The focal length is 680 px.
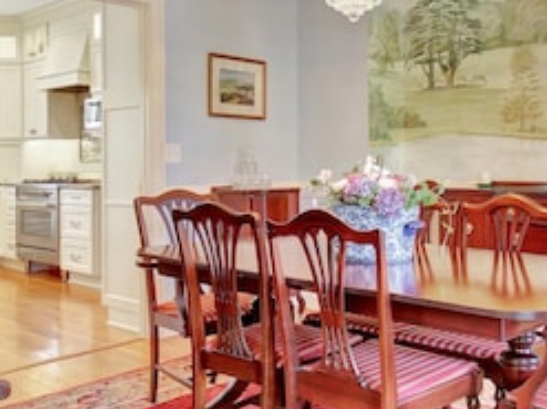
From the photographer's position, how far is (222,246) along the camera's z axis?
7.60ft

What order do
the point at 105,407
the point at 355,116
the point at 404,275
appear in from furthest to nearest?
the point at 355,116, the point at 105,407, the point at 404,275

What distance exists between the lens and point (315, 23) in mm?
5376

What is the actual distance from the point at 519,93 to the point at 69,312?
12.4 feet

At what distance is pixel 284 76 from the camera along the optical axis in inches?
214

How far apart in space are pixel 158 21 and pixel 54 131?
341 cm

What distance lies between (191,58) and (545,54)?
2404mm

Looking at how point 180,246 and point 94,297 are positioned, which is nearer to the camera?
point 180,246

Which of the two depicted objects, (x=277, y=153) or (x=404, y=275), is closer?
(x=404, y=275)

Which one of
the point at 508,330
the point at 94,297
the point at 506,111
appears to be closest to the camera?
the point at 508,330

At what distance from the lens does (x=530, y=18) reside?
14.1ft

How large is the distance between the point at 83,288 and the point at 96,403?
341 cm

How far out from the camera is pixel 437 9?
188 inches

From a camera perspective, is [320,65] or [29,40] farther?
[29,40]

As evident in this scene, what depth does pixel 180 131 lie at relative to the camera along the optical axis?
4.78 meters

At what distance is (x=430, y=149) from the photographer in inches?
191

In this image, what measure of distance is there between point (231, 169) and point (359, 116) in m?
1.07

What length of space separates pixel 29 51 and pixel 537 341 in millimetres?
7179

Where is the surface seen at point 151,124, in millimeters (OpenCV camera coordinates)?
(-789, -534, 4613)

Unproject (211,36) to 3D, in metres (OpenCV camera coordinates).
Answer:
(-0.43, -1.21, 4.93)

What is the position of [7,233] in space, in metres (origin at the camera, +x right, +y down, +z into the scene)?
(-2.93, 0.31, 7.97)

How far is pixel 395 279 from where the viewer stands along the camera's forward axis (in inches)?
88.8

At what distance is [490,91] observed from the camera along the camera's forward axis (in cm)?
451
